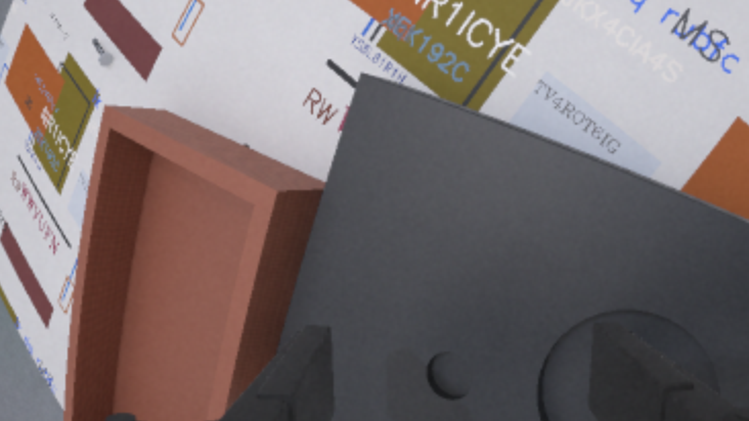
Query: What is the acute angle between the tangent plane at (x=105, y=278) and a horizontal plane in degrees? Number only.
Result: 90
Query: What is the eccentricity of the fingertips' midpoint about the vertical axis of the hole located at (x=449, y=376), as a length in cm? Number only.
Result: 1.9
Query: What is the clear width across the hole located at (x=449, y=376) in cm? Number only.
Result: 1.5
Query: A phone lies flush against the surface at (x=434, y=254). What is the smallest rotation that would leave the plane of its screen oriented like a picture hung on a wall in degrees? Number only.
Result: 90
